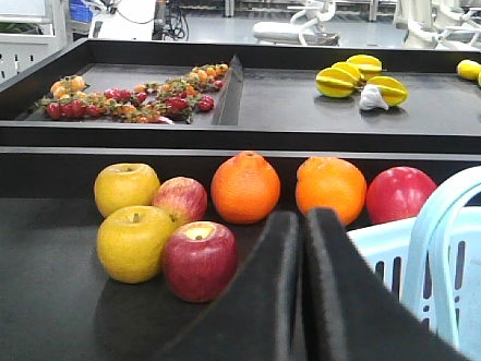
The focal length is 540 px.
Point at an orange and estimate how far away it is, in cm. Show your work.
Location: (244, 188)
Endpoints: (215, 206), (275, 172)
Size in pixels = sqrt((275 - 215)**2 + (206 - 172)**2) = 69 px
Physical size ~ 8.7 cm
Distance = focal length * physical size / size in pixels = 540 * 8.7 / 69 = 68.1 cm
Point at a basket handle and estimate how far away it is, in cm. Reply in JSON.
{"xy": [431, 231], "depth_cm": 27.3}
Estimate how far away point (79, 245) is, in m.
0.640
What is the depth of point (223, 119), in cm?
99.9
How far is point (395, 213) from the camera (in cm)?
64.9
